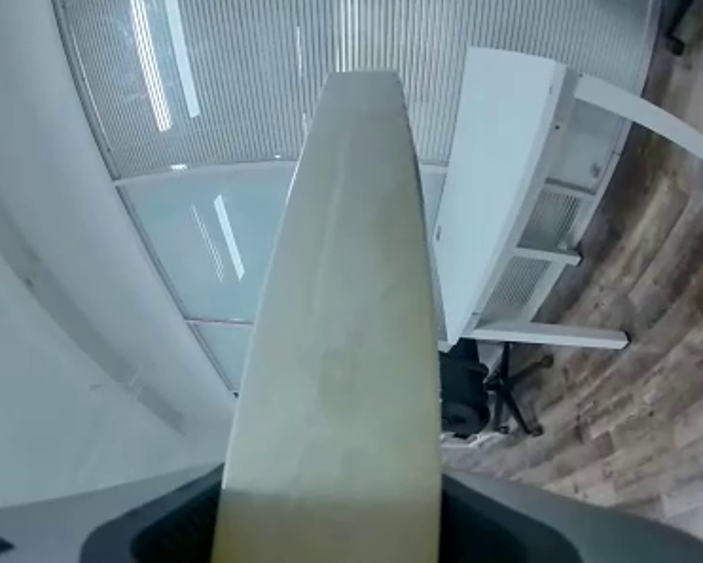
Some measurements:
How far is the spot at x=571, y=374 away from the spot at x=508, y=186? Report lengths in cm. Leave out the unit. 112.5
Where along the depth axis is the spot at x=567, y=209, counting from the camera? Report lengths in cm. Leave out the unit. 118.3
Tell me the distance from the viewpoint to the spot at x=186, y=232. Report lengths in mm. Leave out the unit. 1416
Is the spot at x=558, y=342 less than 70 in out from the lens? yep
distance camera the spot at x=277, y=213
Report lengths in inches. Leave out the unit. 52.7
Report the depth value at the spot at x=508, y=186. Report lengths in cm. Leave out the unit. 57.8
